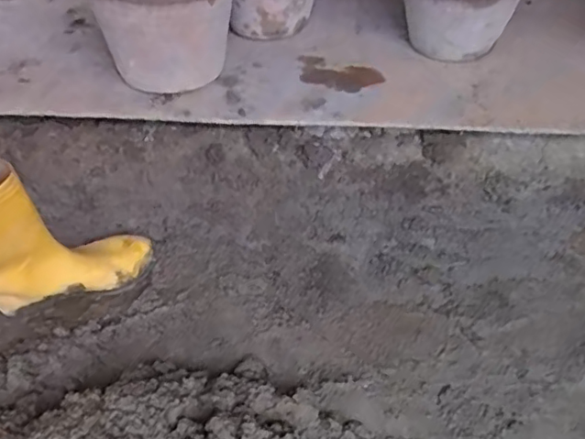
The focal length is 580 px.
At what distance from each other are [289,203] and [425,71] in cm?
34.6

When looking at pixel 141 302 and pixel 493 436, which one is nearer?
pixel 493 436

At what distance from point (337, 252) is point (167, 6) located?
489 mm

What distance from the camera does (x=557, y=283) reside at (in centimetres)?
102.0

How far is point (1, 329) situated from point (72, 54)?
20.32 inches

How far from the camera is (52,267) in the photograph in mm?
892

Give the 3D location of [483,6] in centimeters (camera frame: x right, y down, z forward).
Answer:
(31.3, -34.8, 96.2)

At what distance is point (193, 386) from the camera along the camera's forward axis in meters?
0.814

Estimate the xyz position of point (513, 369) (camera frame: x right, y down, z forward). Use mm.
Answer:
(348, 237, 910)

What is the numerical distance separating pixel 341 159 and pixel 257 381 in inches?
15.12

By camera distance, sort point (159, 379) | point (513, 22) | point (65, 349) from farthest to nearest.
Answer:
point (513, 22)
point (65, 349)
point (159, 379)

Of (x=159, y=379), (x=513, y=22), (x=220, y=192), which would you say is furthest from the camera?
(x=513, y=22)

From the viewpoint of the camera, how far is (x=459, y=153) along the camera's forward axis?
38.70 inches

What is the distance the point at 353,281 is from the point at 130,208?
0.413 metres

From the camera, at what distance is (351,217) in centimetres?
101.4

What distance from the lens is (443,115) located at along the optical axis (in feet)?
3.131

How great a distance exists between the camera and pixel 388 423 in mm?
861

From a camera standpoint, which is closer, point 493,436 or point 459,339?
point 493,436

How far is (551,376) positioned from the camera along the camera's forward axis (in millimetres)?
901

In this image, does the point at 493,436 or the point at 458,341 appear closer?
the point at 493,436

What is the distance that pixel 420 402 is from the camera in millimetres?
882

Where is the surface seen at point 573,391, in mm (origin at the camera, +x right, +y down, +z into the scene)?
(430, 264, 886)

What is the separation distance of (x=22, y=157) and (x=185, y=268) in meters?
0.338
